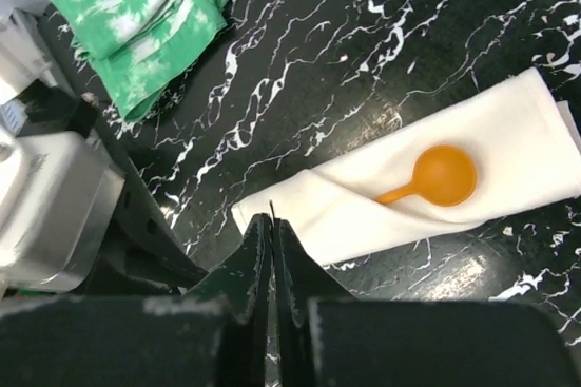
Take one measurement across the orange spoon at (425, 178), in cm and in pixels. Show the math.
Actual span ≈ 3.3 cm
Opposite edges: (425, 199), (426, 150)
Span in the image = sqrt((426 - 425)^2 + (199 - 150)^2) = 49 px
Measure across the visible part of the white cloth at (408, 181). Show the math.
Actual span ≈ 7.9 cm
Opposite edges: (390, 133), (430, 236)
Span in the image = sqrt((430 - 390)^2 + (236 - 133)^2) = 110 px
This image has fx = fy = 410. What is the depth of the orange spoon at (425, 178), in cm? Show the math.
Depth = focal length * actual span / span in the image = 410 * 3.3 / 49 = 27.6 cm
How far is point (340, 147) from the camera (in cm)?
35.8
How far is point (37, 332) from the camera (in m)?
0.033
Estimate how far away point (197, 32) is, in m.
0.425
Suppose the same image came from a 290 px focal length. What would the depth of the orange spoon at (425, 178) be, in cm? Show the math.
Depth = focal length * actual span / span in the image = 290 * 3.3 / 49 = 19.5 cm
